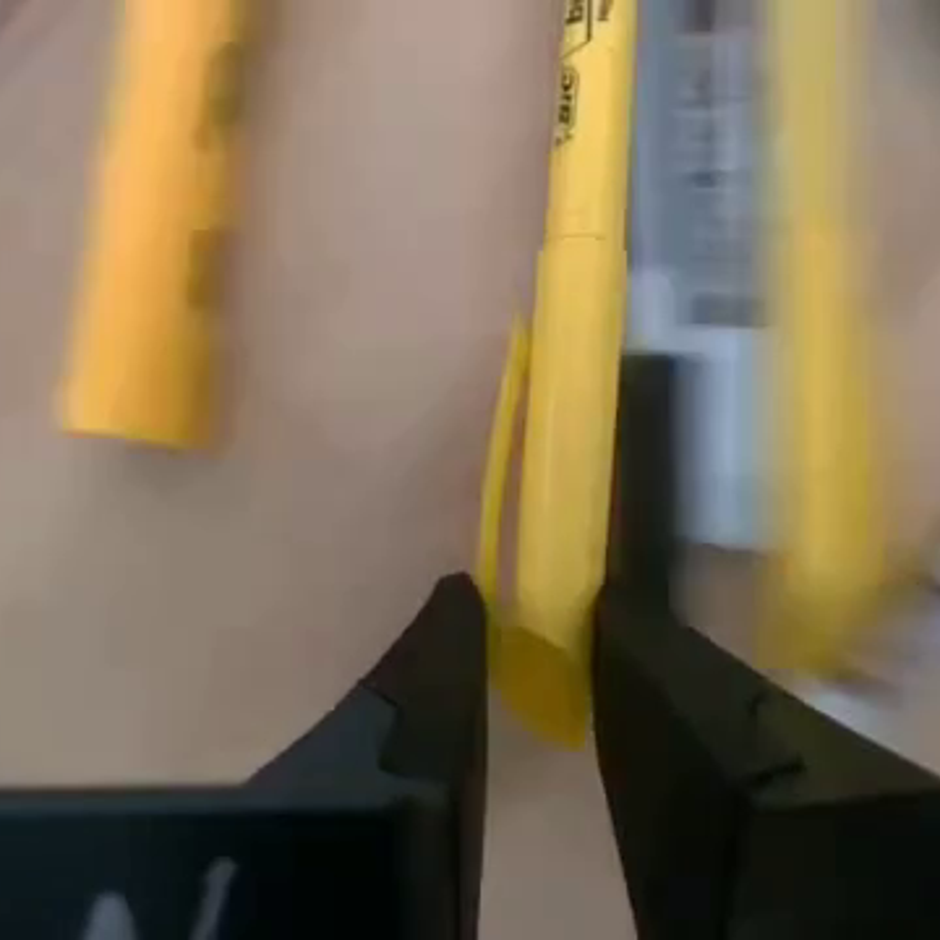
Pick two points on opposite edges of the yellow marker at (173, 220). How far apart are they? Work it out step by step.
Real span ≈ 1.8 cm
Edge pixels: (93, 214), (226, 225)
Span in the image = √((226 − 93)² + (225 − 214)²) = 133 px
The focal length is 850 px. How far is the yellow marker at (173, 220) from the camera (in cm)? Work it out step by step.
Depth = focal length × real span ÷ span in the image = 850 × 1.8 ÷ 133 = 11.5 cm
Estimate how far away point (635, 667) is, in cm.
8.1
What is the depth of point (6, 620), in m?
0.128
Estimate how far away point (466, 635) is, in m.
0.087
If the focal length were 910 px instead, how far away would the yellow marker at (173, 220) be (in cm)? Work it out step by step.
Depth = focal length × real span ÷ span in the image = 910 × 1.8 ÷ 133 = 12.3 cm
